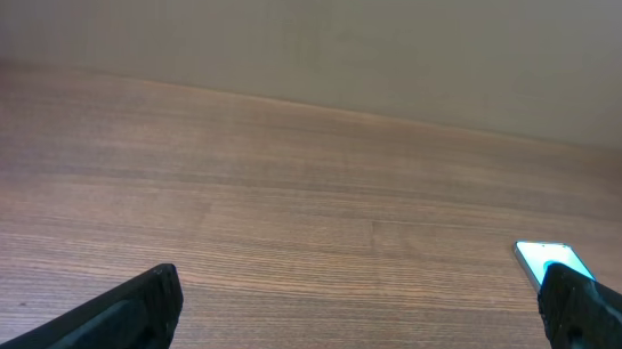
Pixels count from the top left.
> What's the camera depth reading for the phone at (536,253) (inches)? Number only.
15.4
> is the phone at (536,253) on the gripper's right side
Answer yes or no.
yes
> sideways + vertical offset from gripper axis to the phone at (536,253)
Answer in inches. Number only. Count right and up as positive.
[7.2, -7.7]
